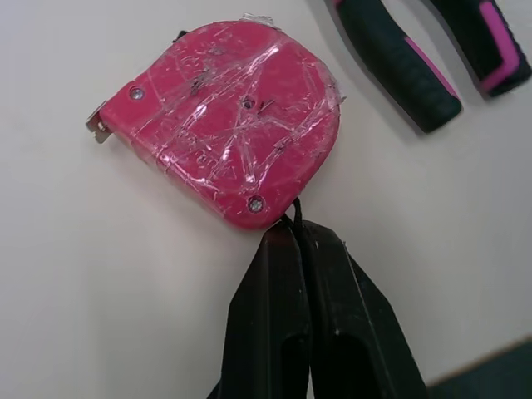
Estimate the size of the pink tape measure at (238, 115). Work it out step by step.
Physical size ≈ 5.8 cm
Endpoints: (153, 63), (319, 166)
Size in pixels = √((319 - 153)² + (166 - 63)²) = 195 px
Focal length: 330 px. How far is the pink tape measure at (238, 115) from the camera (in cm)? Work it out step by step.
Distance from the camera = focal length × physical size / size in pixels = 330 × 5.8 / 195 = 9.8 cm
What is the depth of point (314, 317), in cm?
6.4
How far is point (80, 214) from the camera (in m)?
0.10
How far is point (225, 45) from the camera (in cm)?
9.9
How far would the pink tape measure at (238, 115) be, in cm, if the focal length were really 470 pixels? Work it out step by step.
Distance from the camera = focal length × physical size / size in pixels = 470 × 5.8 / 195 = 14.0 cm
